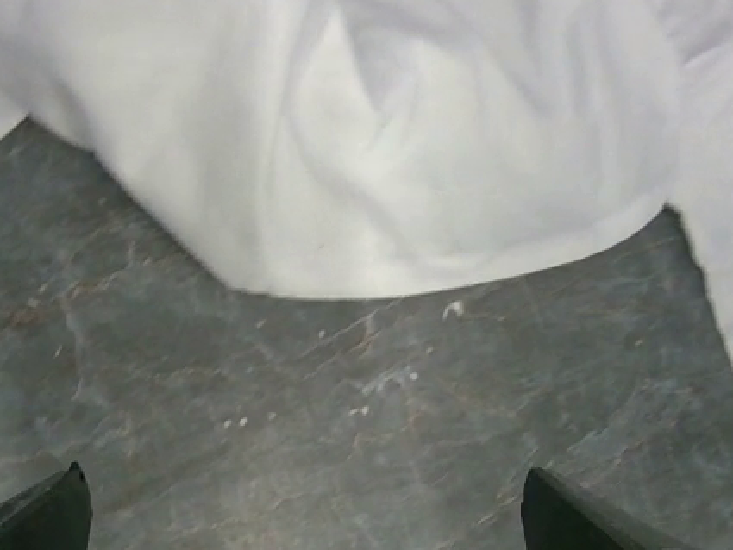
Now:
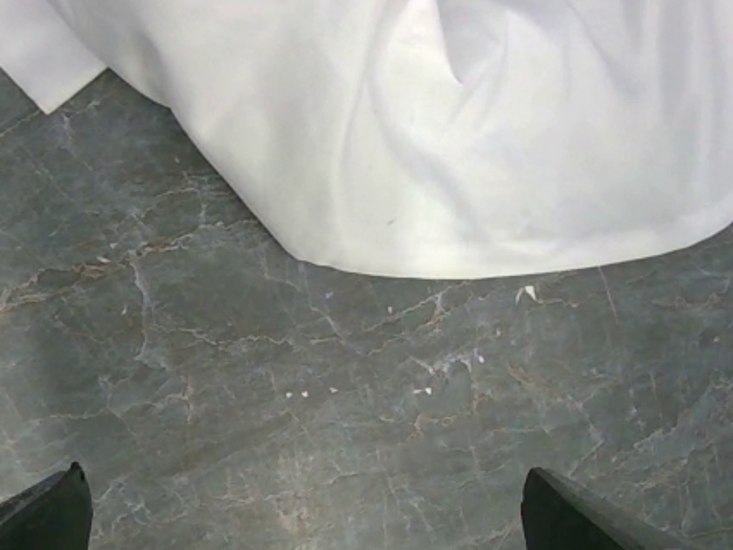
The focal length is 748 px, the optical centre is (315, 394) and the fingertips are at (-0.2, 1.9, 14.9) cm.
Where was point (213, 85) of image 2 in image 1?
[134, 126]
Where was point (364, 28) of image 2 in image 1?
[279, 64]
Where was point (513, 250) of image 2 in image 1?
[440, 266]
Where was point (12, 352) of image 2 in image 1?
out of view
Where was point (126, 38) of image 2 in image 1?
[46, 86]
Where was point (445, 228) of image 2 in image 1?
[374, 249]
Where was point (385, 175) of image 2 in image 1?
[311, 202]
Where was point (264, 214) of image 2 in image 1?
[194, 247]
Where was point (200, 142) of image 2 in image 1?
[125, 182]
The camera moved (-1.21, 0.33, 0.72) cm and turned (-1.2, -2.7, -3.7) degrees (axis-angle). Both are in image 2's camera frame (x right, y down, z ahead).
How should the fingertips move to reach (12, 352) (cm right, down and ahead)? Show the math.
Match in image 1: out of view, so can't triangulate
Depth ≈ 29.2 cm
Right of the camera = (x - centre x) × depth / focal length = (12 - 315) × 29.2 / 748 = -11.8 cm
Down from the camera = (y - centre y) × depth / focal length = (352 - 394) × 29.2 / 748 = -1.6 cm
From the fingertips = (right, down, depth) - fingertips = (-11.8, -1.6, 29.2) - (-0.2, 1.9, 14.9) = (-11.6, -3.5, 14.3) cm
If I closed now, would that point be between the fingertips? no
